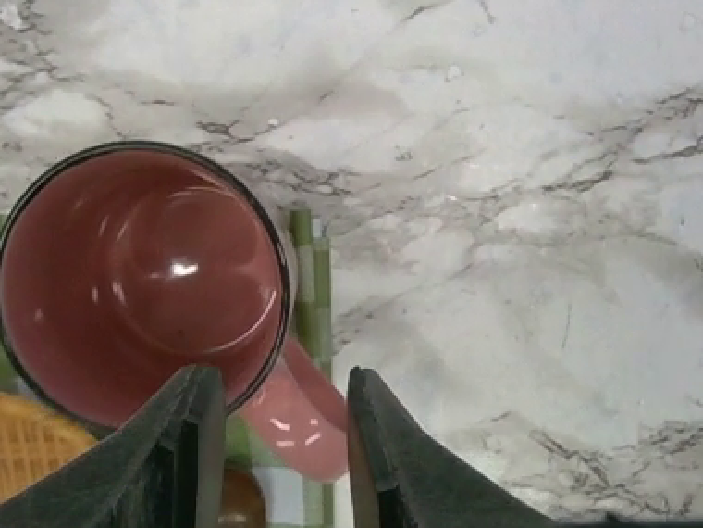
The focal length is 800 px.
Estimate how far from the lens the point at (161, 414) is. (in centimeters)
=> About 11.3 centimetres from the camera.
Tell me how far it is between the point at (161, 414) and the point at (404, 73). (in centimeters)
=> The distance is about 26.0 centimetres.
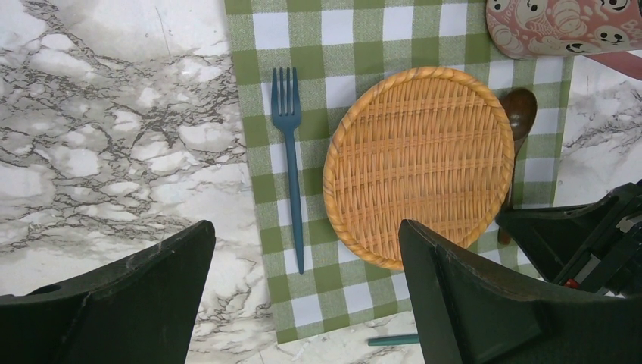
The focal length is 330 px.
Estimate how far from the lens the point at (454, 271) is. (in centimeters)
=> About 9.1 centimetres from the camera.
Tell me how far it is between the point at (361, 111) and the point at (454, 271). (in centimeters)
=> The distance is about 17.8 centimetres.
